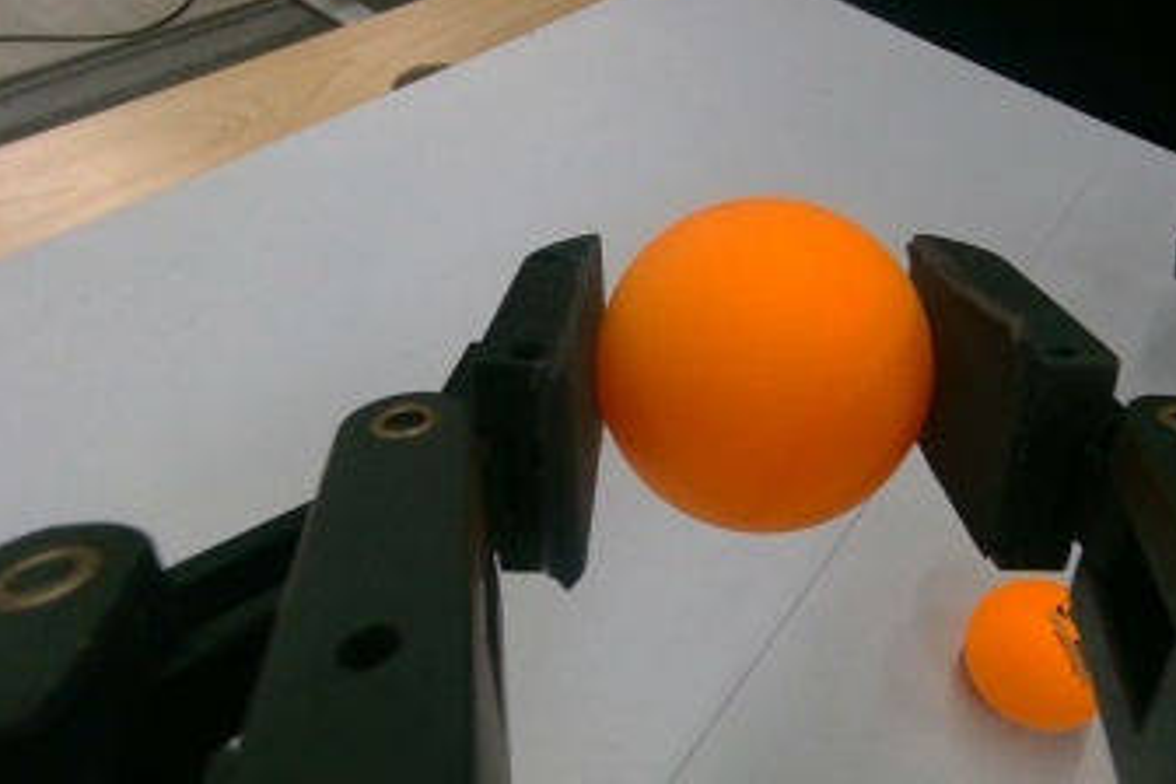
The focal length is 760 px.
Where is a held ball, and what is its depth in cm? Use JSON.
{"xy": [764, 365], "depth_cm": 9.3}
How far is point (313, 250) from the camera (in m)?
0.302
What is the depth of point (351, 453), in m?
0.071
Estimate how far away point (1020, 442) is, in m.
0.084
